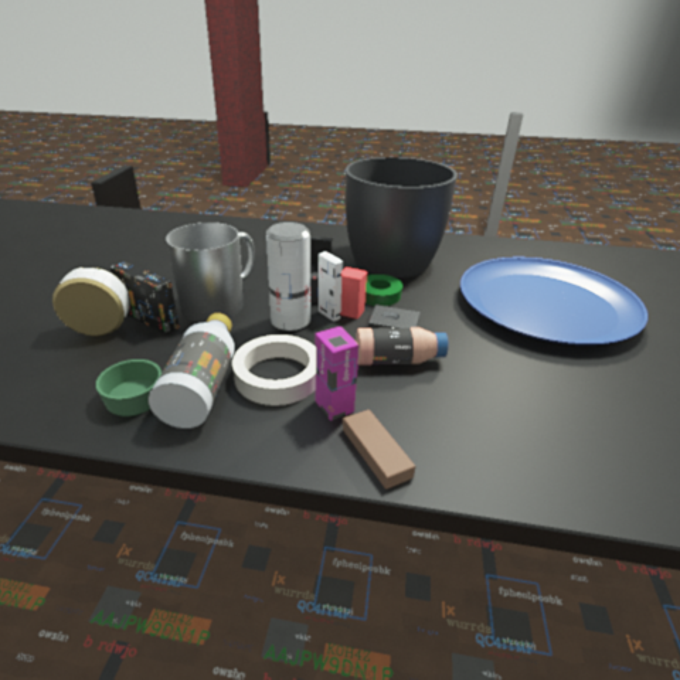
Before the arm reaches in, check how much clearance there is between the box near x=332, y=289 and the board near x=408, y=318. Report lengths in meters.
about 0.043 metres
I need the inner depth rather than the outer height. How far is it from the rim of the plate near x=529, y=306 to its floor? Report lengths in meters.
about 0.016 metres
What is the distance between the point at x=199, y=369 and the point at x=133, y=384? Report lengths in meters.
about 0.109 metres
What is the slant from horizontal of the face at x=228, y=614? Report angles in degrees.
about 0 deg
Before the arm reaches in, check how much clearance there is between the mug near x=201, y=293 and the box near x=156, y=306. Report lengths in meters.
about 0.020 metres
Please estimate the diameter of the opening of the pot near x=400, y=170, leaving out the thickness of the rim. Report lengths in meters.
about 0.161 metres
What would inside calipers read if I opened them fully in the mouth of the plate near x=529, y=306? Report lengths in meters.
about 0.242 metres
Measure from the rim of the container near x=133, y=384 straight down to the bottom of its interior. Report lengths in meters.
about 0.024 metres
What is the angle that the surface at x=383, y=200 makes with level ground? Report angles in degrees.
about 89 deg
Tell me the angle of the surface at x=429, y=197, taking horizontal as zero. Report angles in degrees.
about 89 deg
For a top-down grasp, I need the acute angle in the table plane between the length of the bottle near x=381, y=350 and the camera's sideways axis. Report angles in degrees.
about 5 deg
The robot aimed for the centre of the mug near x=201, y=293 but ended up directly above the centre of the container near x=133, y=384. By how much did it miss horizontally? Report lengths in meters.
about 0.204 metres
